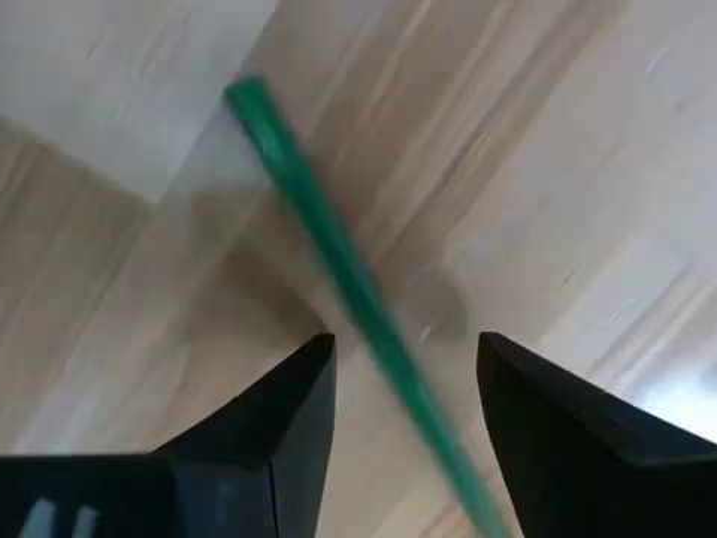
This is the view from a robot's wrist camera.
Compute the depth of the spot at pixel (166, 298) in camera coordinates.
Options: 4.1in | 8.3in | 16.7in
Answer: 4.1in
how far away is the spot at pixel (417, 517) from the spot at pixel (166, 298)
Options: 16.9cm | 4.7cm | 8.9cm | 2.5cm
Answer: 8.9cm
